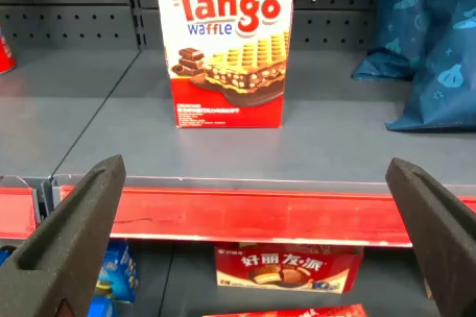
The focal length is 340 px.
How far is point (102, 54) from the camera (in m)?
0.465
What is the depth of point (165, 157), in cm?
27.9
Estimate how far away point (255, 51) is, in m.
0.266
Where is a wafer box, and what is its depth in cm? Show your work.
Location: (228, 54)
Edges: (166, 59), (287, 59)
Span in the image = 287 - 166 = 121 px
Physical span ≈ 9.6 cm
Distance = focal length × physical span / span in the image = 340 × 9.6 / 121 = 27.0 cm
